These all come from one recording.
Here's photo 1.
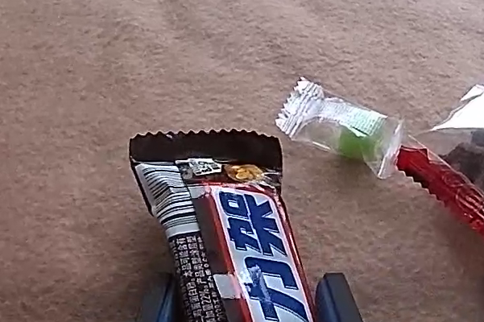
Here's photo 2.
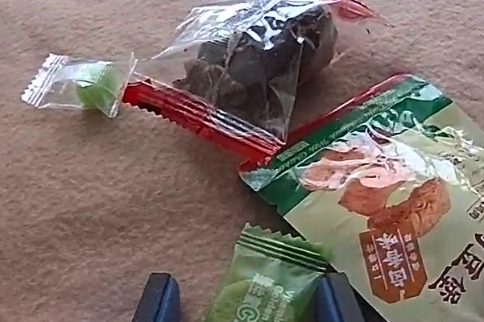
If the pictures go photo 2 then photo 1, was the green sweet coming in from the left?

yes

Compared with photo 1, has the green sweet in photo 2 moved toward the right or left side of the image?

left

